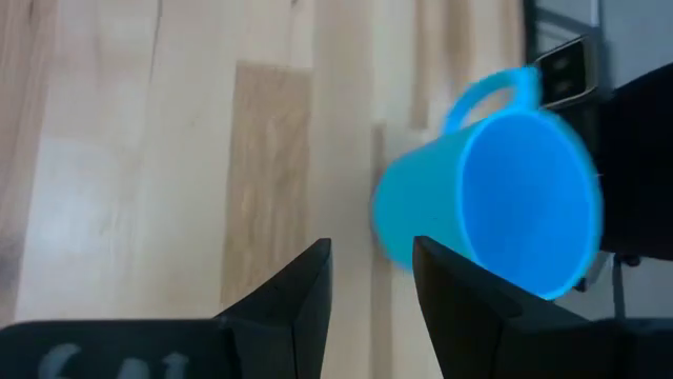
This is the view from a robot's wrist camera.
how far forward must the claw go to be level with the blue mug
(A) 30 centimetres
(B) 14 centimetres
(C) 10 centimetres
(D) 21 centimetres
(C)
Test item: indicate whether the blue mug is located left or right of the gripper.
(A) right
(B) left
(A)
